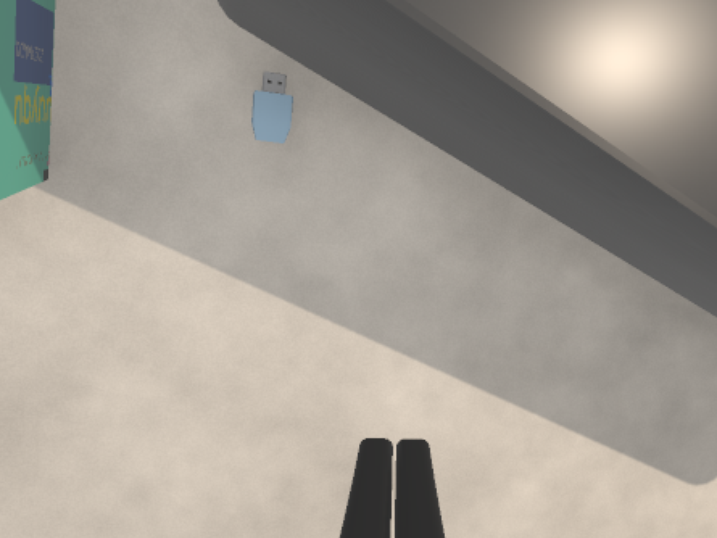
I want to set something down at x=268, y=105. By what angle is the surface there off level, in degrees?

0

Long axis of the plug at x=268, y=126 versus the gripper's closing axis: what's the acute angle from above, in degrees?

84

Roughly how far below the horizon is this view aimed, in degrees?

72

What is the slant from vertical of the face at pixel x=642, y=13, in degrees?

90

